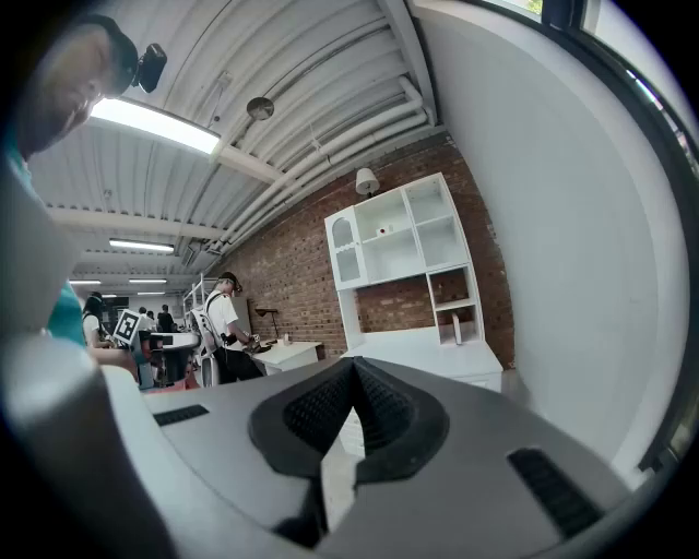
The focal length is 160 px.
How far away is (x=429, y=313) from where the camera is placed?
1.29 metres

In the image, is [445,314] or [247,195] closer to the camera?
[445,314]

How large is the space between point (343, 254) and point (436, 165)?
3.922 ft

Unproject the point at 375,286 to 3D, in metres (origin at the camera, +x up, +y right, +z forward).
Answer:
(-0.071, 0.220, 1.536)

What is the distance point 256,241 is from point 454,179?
9.602 ft

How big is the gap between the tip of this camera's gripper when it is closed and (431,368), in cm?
87.7

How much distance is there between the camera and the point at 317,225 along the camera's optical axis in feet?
6.24

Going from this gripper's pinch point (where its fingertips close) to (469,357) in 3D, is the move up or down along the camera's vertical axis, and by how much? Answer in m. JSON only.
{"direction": "down", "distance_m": 0.371}

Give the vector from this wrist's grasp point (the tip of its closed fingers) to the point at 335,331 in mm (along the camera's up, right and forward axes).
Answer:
(-520, -167, 1649)

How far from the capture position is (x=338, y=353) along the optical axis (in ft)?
5.69

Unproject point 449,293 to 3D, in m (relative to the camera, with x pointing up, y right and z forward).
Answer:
(-0.114, 0.787, 1.217)

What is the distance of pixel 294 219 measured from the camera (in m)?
2.11

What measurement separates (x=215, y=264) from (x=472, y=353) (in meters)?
5.13

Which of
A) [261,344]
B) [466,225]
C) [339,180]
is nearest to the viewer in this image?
[466,225]

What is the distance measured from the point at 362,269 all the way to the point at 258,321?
2242 millimetres

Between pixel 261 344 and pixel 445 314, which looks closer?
pixel 445 314

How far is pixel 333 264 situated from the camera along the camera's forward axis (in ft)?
4.50

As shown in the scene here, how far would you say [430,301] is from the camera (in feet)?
4.23

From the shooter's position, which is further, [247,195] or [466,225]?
[247,195]

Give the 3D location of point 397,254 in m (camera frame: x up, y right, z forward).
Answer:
(0.205, 0.384, 1.364)

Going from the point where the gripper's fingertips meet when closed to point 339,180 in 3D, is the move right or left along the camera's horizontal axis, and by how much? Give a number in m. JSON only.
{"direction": "left", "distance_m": 0.141}

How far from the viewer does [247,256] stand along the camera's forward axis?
2735 millimetres

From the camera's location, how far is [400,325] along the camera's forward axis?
141.4 centimetres

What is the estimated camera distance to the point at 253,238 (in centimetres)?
264.5

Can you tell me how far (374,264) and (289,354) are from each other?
3.989 ft

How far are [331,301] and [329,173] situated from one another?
1.43 metres

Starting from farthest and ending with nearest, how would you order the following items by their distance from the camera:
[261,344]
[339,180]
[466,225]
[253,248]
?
[253,248] > [261,344] > [339,180] > [466,225]
